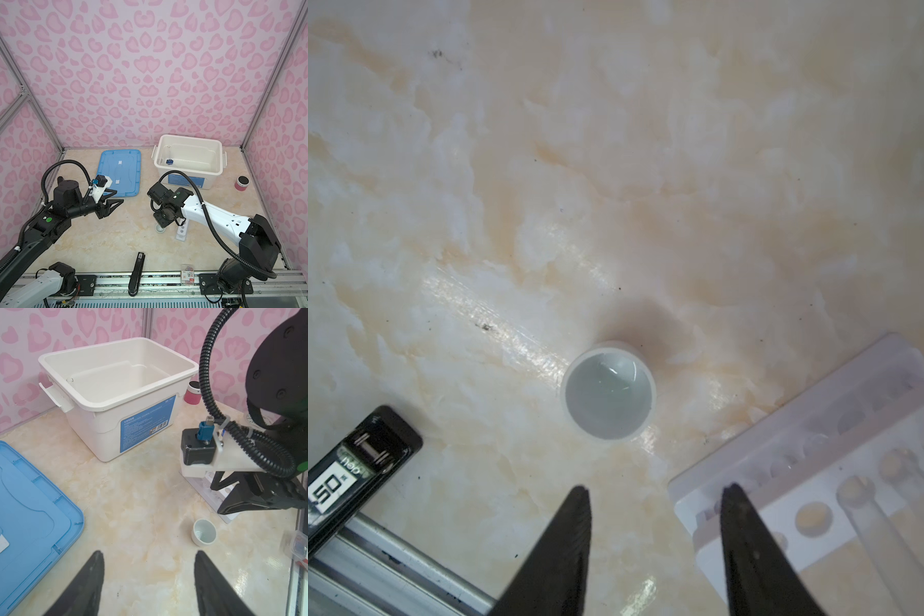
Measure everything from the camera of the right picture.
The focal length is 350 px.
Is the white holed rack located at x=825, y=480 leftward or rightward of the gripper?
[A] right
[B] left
[A]
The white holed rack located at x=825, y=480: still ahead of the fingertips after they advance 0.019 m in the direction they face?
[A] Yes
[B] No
[A]
